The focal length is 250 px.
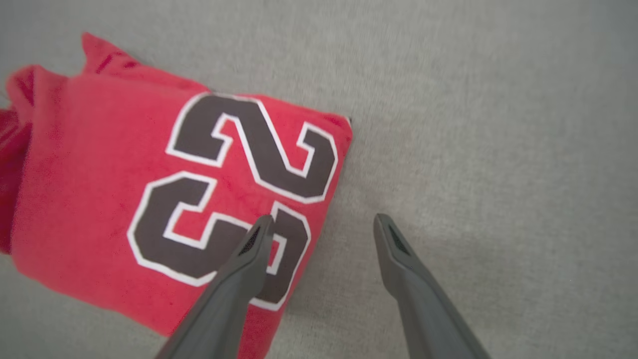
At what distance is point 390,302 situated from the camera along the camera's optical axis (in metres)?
0.138

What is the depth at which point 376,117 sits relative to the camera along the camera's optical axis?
162 millimetres

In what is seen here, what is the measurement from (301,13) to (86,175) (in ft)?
0.581

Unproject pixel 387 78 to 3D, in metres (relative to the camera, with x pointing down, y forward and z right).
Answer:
(-0.069, 0.170, 0.048)

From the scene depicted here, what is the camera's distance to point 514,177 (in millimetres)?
151

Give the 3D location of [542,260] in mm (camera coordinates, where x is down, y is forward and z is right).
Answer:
(48, 138, 131)

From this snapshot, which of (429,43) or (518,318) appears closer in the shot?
(518,318)

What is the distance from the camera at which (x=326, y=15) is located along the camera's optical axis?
18.8 cm

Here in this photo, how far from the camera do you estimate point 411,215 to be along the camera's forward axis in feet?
0.477

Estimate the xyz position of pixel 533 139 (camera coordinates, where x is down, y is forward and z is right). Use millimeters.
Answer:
(-26, 158, 142)

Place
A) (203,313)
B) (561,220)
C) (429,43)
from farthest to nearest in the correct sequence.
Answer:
(429,43) > (561,220) > (203,313)

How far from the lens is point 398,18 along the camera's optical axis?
0.188 metres

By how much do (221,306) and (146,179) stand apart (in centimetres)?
7.4

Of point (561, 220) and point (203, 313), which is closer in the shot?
point (203, 313)

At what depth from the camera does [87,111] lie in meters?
0.118

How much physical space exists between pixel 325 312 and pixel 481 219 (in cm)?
10.7

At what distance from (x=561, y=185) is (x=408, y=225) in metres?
0.103

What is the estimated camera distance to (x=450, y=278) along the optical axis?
0.137 metres

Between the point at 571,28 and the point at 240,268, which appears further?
the point at 571,28

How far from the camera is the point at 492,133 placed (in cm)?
15.8

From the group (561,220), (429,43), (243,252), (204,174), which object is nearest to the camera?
(243,252)

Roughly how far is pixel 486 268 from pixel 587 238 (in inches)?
2.73

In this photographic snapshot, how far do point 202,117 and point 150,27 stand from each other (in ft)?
0.468
